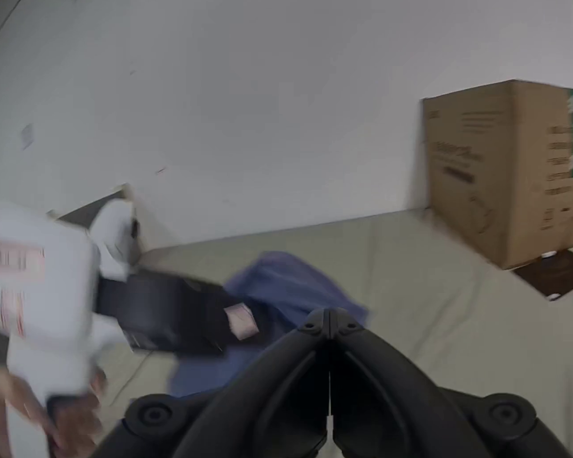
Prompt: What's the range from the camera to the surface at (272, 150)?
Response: 105.7 centimetres

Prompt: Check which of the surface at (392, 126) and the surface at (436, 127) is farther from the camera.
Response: the surface at (392, 126)

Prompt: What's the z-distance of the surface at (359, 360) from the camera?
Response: 7.1 centimetres

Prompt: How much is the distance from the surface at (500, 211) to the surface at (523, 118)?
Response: 25.3 centimetres

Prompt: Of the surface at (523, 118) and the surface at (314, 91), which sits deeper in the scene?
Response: the surface at (314, 91)

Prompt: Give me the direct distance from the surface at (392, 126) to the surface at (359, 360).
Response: 107.6 centimetres

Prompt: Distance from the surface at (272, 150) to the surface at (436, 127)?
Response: 69.3 centimetres

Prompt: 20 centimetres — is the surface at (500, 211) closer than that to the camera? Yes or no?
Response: no

